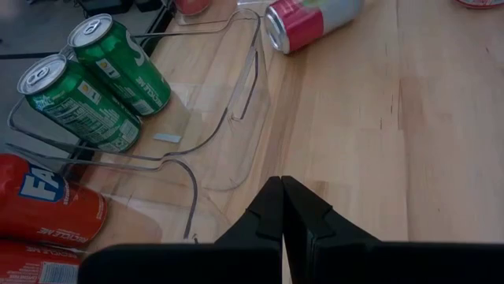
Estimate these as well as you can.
**Question:** If the photo were rotated a quarter turn clockwise, would the green can at (x=109, y=52) end up nearer the bottom or top?
**Answer:** Top.

**Question:** Poking the green can at (x=109, y=52) so it moves away from the image's vertical centre line: right or left side?
**Answer:** Right.

**Question:** Plotting raw top-origin pixel (x, y) centers on a standard y-up chart, which point sits nearer the chart's bottom, the green can at (x=109, y=52) or the red soda can at (x=34, y=263)?
**Answer:** The green can.

**Question:** Suppose the photo is turned upside down. Does the red soda can at (x=34, y=263) end up nearer the bottom than the green can at (x=109, y=52)?
**Answer:** No.

